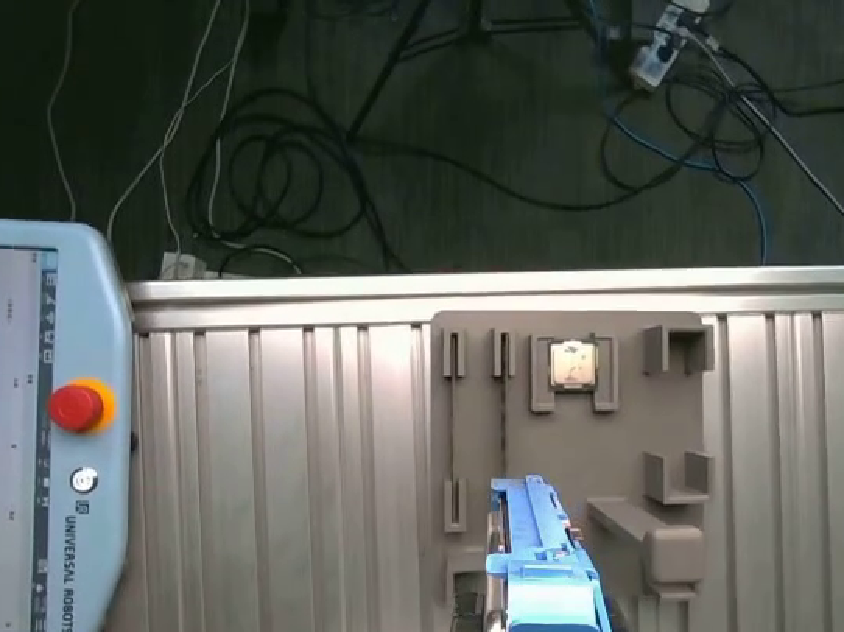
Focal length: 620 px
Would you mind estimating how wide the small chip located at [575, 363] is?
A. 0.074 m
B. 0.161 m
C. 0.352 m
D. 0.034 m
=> D
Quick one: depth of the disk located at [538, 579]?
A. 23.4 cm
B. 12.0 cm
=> B
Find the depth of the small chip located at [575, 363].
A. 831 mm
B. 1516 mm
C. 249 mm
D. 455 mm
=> D
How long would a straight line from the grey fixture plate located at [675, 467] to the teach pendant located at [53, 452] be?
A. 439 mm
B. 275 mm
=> A
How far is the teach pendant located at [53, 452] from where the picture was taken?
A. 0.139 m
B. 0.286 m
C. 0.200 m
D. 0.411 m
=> D
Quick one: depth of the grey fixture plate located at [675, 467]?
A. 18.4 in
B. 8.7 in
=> A
